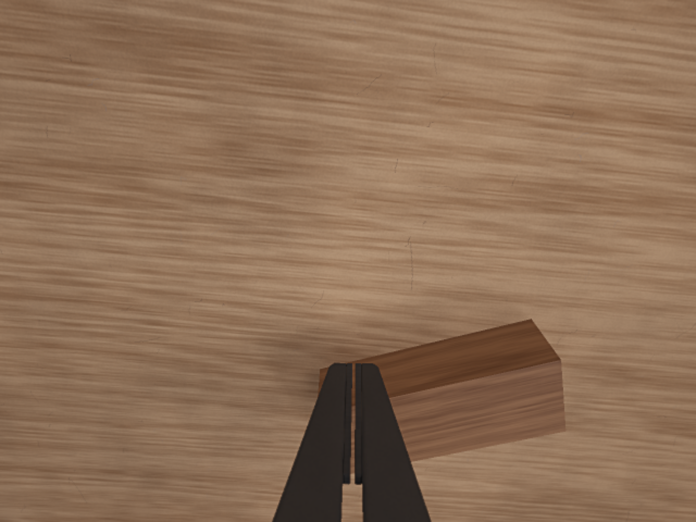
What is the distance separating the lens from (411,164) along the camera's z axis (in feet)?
0.48

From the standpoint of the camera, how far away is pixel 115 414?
0.21m

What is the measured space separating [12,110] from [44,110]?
0.037 ft

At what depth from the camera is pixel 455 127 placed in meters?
0.14

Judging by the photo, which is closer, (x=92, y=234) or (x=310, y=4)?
(x=310, y=4)

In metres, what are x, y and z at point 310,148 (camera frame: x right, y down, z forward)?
(-0.014, -0.042, 0.145)

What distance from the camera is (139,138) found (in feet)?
0.47

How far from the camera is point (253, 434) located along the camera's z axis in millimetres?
216

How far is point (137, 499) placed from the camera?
243 mm

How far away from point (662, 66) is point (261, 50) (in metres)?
0.14

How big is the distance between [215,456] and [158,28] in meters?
0.21

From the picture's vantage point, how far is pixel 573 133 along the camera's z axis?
14.3 centimetres

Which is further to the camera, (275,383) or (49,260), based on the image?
(275,383)

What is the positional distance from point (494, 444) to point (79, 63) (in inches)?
8.85

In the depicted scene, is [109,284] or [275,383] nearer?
[109,284]

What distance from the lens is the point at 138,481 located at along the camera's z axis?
9.23 inches

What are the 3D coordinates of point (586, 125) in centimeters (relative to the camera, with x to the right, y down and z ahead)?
(8.7, -5.0, 14.2)
